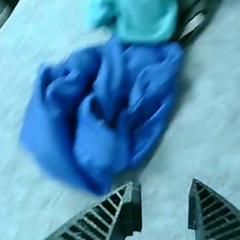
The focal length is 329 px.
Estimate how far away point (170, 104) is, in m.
0.325
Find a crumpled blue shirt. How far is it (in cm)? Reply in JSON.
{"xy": [102, 117], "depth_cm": 29.8}
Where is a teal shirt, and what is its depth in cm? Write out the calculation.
Pixel: (139, 4)
Endpoints: (90, 3), (178, 4)
Span in the image = √((178 - 90)² + (4 - 3)²) = 88 px
Actual span ≈ 8.9 cm
Distance = focal length × actual span / span in the image = 329 × 8.9 / 88 = 33.3 cm
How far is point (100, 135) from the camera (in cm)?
28.1
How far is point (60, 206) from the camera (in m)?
0.357
